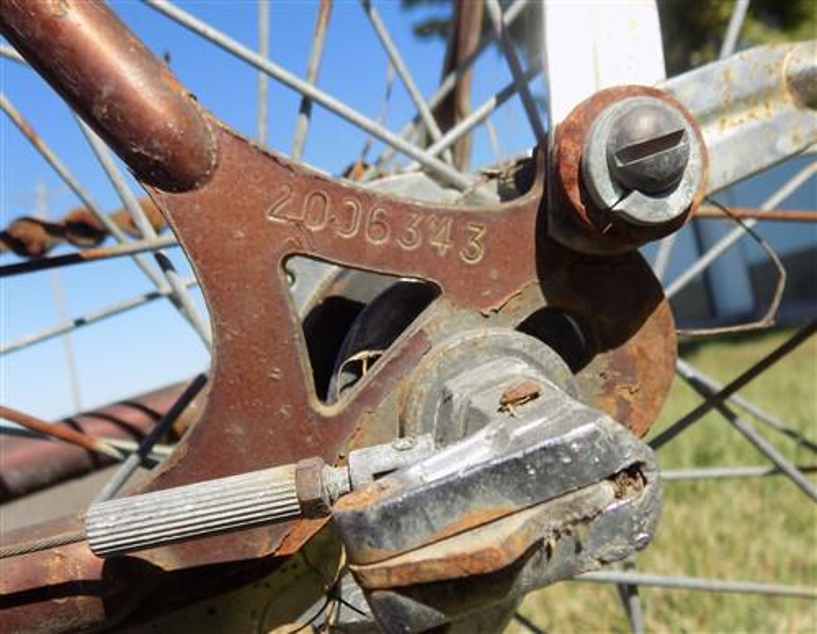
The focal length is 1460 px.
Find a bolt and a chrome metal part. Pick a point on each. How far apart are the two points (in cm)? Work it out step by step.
Bolt: pixel (647, 147), depth ~ 15.6 cm
Chrome metal part: pixel (239, 499), depth ~ 14.3 cm
Offset across the image ~ 5.5 cm
Depth offset = 15.6 - 14.3 = 1.3 cm
Straight-line distance = sqrt(offset across the image**2 + depth offset**2) = sqrt(5.5**2 + 1.3**2) = 5.7 cm
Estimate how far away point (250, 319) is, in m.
0.158
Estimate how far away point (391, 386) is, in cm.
16.3
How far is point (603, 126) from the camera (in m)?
0.158
